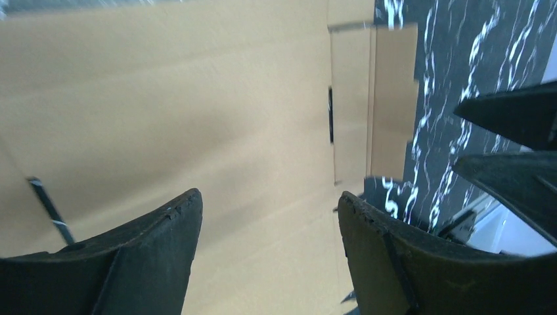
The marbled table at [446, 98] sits 32.6cm from the camera.
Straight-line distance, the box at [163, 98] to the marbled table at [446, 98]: 31.2cm.
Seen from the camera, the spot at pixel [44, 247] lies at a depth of 15.2cm.
